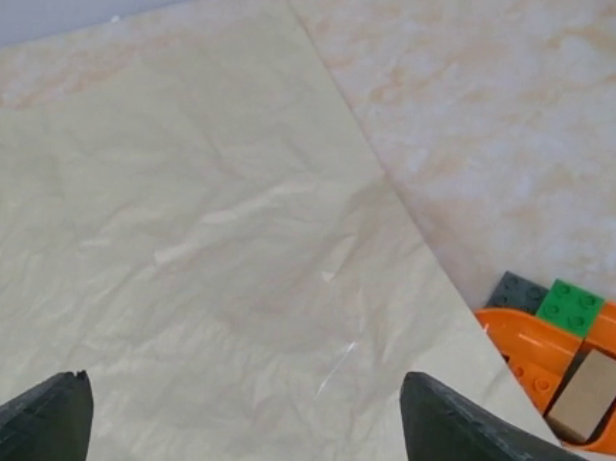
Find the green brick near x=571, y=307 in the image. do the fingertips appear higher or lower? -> In the image, the fingertips appear lower than the green brick near x=571, y=307.
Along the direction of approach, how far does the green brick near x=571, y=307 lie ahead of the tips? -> About 16.4 centimeters, forward only.
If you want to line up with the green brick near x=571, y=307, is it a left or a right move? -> The green brick near x=571, y=307? right.
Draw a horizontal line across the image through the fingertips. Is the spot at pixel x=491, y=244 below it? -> No.
